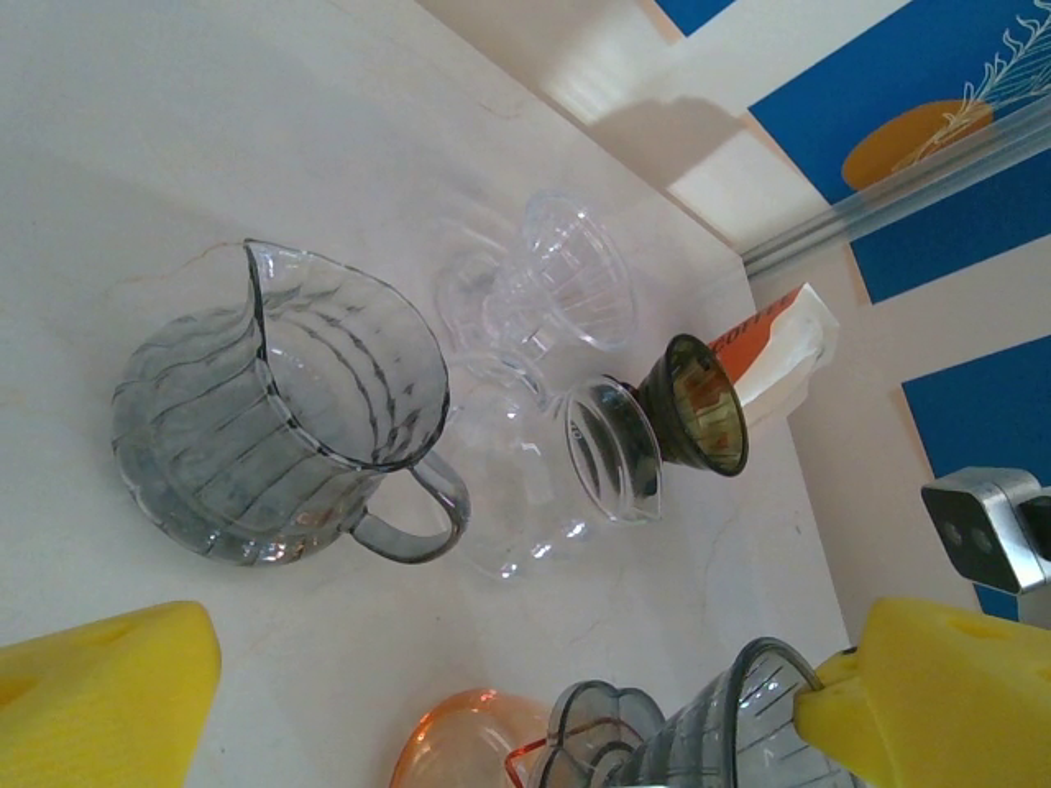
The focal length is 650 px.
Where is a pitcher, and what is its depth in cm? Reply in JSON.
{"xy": [281, 412], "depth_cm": 19.6}
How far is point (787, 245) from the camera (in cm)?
88.5
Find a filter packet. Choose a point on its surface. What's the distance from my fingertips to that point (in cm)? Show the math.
Where the fingertips would meet: pixel (537, 633), depth ≈ 9.4 cm
Filter packet: pixel (789, 337), depth ≈ 57.1 cm
Forward = object depth − fingertip depth = 57.1 − 9.4 = 47.7 cm
Right of the fingertips ≈ 23.1 cm
Down from the fingertips ≈ -8.4 cm
Straight-line distance = √(forward² + right² + down²) = √(47.7² + 23.1² + (-8.4)²) = 53.7 cm
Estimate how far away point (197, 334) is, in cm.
23.0
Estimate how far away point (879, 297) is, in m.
0.817
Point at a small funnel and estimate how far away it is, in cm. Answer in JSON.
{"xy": [698, 403], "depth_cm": 48.9}
